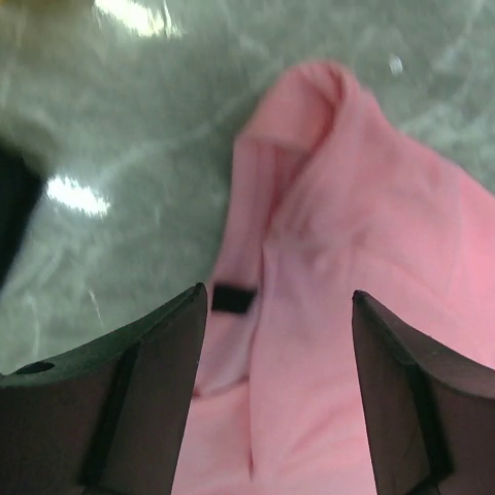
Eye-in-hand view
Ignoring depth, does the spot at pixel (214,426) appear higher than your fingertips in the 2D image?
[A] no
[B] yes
[A]
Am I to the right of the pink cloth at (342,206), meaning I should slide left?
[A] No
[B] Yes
[A]
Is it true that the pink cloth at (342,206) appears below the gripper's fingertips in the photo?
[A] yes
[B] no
[B]
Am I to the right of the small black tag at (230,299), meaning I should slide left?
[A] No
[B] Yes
[B]
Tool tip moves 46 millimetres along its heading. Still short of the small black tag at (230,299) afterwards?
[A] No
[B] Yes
[A]
